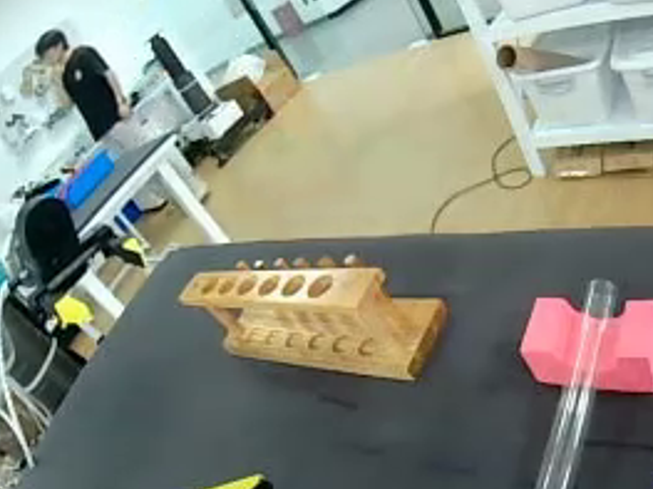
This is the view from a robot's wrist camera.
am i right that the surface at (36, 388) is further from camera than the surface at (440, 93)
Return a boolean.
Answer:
False
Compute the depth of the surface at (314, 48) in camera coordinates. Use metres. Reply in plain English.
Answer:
Looking through the camera, the surface at (314, 48) is about 4.76 metres away.
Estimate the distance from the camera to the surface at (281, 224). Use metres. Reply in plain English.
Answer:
From the viewpoint of this photo, the surface at (281, 224) is 2.62 metres away.
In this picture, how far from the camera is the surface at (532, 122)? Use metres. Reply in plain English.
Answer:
Relative to the camera, the surface at (532, 122) sits at a depth of 1.67 metres.
